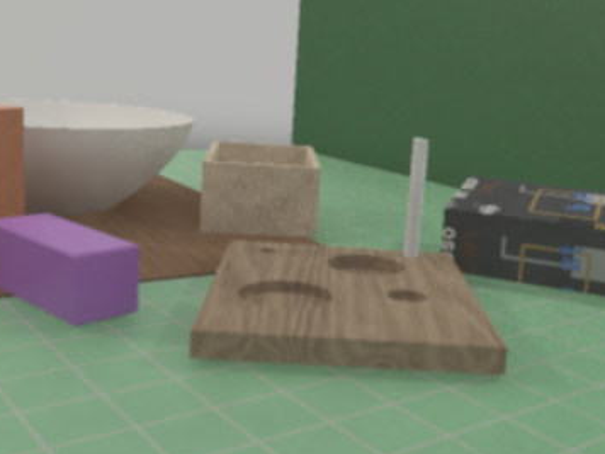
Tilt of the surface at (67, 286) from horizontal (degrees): 90°
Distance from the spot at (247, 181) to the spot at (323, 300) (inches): 6.6 inches
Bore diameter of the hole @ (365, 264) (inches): 1.7 inches
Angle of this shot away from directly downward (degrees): 77°
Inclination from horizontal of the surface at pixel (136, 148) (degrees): 63°
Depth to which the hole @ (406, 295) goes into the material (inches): 0.2 inches
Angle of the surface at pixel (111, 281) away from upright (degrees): 0°
